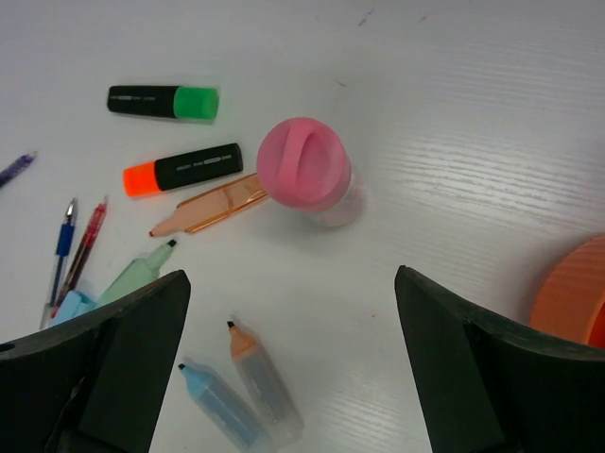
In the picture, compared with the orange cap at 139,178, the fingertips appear lower.
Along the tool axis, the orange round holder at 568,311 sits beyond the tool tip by 0.006m.
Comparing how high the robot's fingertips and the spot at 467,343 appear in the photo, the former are higher.
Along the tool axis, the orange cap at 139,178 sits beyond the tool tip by 0.151m.
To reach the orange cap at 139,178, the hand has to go left.
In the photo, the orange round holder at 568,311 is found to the right of the gripper.
